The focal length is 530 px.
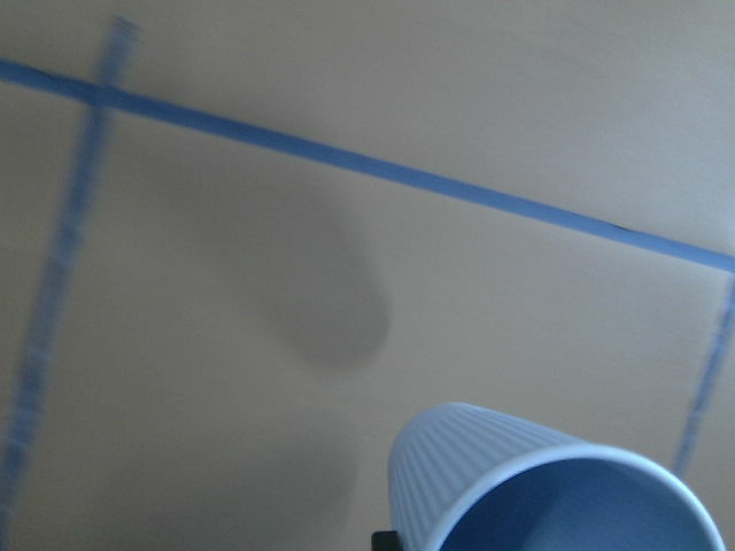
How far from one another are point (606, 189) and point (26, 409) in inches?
13.28

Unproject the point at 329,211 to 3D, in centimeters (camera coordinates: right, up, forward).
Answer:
(-2.1, 3.6, 28.4)

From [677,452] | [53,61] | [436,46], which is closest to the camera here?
[53,61]

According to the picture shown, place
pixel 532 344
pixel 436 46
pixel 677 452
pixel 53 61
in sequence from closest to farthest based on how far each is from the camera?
pixel 53 61 < pixel 436 46 < pixel 532 344 < pixel 677 452

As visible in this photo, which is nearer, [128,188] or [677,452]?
[128,188]

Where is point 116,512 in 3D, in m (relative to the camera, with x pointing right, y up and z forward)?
(-0.132, -0.123, 0.279)

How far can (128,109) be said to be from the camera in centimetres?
25.7

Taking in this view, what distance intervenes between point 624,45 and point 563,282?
14.2cm

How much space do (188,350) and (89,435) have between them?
0.214 feet

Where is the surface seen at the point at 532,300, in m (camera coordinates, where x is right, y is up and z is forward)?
(0.097, -0.013, 0.317)

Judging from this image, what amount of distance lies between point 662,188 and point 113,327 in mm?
323

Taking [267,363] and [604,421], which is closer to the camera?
[267,363]

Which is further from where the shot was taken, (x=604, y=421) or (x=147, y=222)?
(x=604, y=421)

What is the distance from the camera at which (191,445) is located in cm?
28.3

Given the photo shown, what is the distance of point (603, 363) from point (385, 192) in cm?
17.6

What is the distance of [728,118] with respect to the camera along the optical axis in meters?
0.331

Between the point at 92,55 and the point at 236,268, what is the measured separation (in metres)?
0.120

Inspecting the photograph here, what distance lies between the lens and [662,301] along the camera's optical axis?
13.28 inches

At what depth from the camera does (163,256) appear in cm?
26.9

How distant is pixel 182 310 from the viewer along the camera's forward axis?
0.274 meters

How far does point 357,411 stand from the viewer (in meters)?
0.302

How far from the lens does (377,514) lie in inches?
12.29

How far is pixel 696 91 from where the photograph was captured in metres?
0.323
